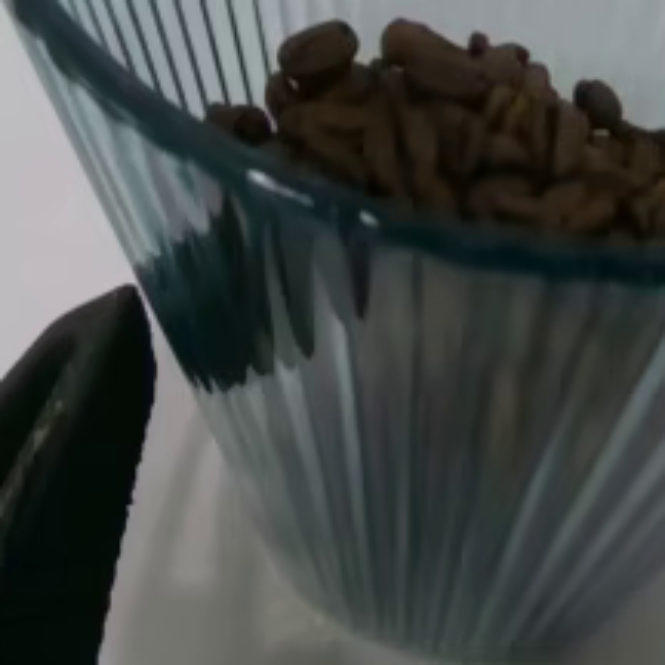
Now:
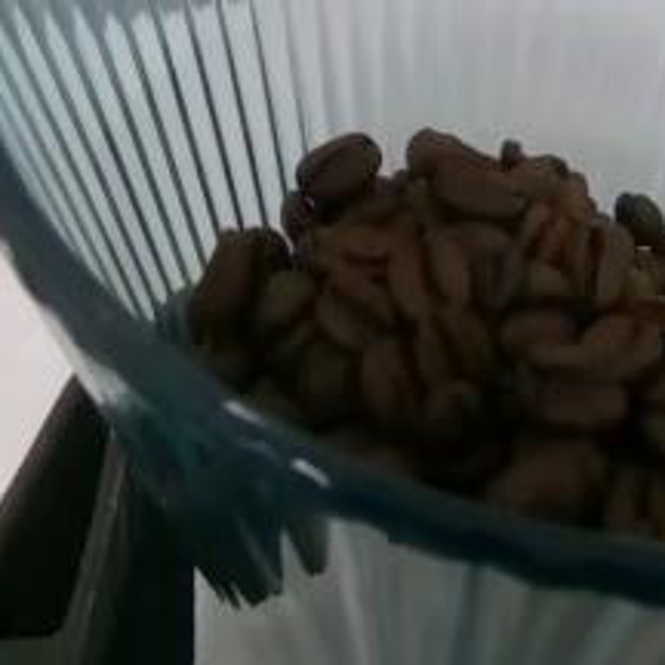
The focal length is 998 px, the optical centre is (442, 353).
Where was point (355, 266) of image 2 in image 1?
[332, 136]
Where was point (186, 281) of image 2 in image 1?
hidden
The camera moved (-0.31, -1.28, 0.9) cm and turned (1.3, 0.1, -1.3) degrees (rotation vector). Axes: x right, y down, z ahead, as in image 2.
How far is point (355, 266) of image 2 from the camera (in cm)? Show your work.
In image 1: (332, 136)
Lens distortion: small
Without the rotation = (332, 136) rotated by (-1.3, -0.1, 1.3) degrees = (335, 157)
Shift in y = 157 - 266 = -109 px
Pixels from centre = 157 - 353 = -196 px
Depth = (focal length * move down - pixels from centre * move ahead) / shift = (998 * (-1.28) - (-196) * 0.9) / (-109) = (-1277.44 - (-176.4)) / (-109) = -1101.04 / (-109) = 10.1 cm
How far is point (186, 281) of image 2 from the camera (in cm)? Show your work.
In image 1: hidden, so can't triangulate
Depth by eye ~ 11.0 cm
